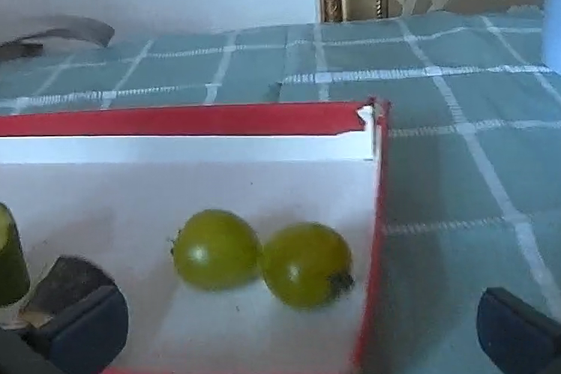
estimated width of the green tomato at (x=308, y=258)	1.4 inches.
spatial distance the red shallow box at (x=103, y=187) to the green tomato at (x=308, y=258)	6.5 inches.
